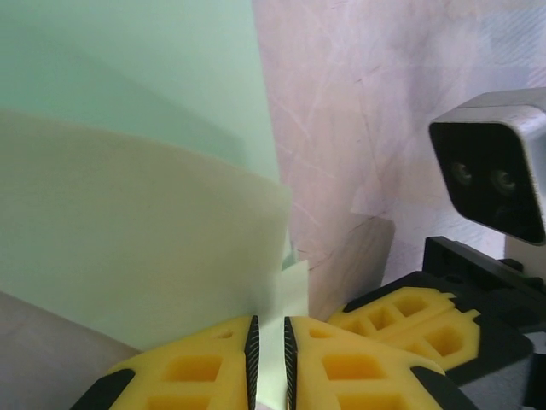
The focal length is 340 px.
The distance from the camera to the point at (335, 215) comes out to 5 in.
The scene depth at the point at (130, 289) is 3 in.
Given the point at (74, 274) and the point at (345, 320), the farther one from the lens is the point at (345, 320).
Checking the point at (488, 207) against the point at (523, 357), the farther from the camera turns out to be the point at (488, 207).
In the real scene, the point at (488, 207) and the point at (335, 215) are separated by 2 in, point to point.
